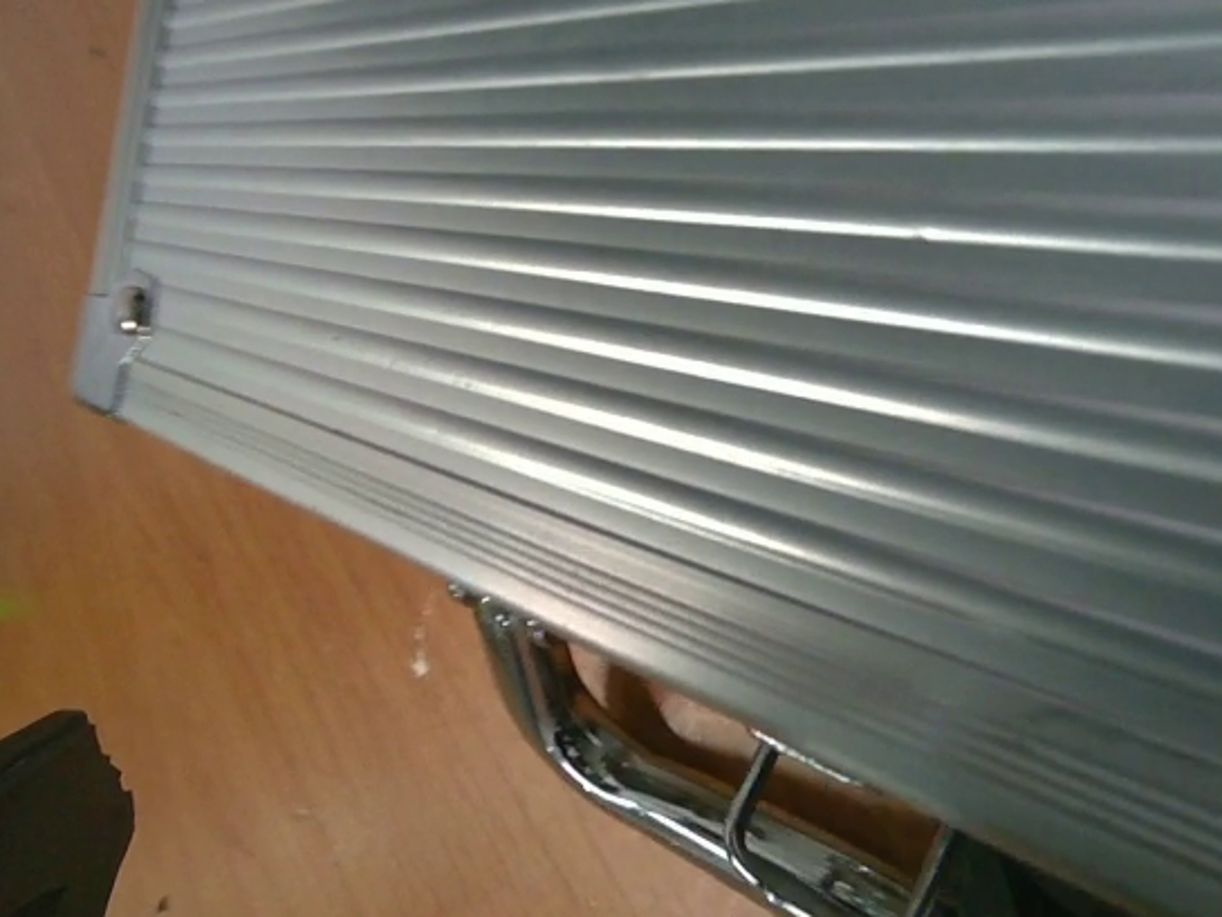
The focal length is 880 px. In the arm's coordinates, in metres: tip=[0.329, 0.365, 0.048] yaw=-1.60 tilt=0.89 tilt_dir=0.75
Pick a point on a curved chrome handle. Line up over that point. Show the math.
Curved chrome handle: at (774, 864)
Spot straight below the gripper: (695, 721)
Offset right in the image ~ 0.012 m
Offset up in the image ~ -0.016 m
Image right, in the arm's axes = (cos(yaw), sin(yaw)) = (cos(-1.60), sin(-1.60)) = (-0.029, -1.000)
Image up, in the arm's axes = (-sin(yaw), cos(yaw)) = (1.000, -0.029)
Move = offset right * image right + offset up * image up = 0.012 * (-0.029, -1.000) + (-0.016) * (1.000, -0.029) = (-0.016, -0.012) m
Goal = tip + move = (0.329, 0.365) + (-0.016, -0.012) = (0.313, 0.353) m
Distance to move = sqrt((-0.016)**2 + (-0.012)**2) = 0.02000 m
Lined up before moving (within 0.02 m)? 0.02000 >= 0.02, so no
